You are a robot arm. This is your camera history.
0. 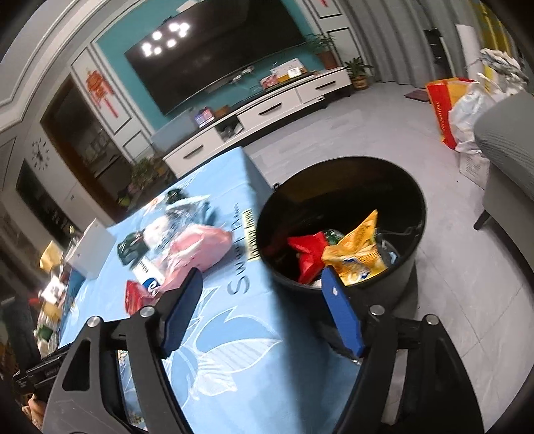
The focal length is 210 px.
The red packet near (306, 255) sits 0.329 m from the camera.
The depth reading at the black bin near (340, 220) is 0.364 m.
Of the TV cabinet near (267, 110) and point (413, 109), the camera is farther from the TV cabinet near (267, 110).
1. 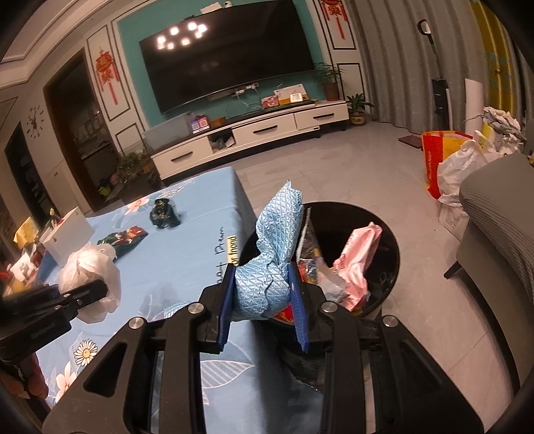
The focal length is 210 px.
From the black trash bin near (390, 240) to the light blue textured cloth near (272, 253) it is 0.207 m.
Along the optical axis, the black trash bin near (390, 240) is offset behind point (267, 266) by 0.129 m.
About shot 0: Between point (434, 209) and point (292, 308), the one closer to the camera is point (292, 308).
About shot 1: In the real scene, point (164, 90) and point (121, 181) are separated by 1.056 m, point to point.
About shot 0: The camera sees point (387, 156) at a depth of 0.889 m.
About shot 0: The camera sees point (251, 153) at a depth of 1.741 m.
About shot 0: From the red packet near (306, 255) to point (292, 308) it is 0.130 m.
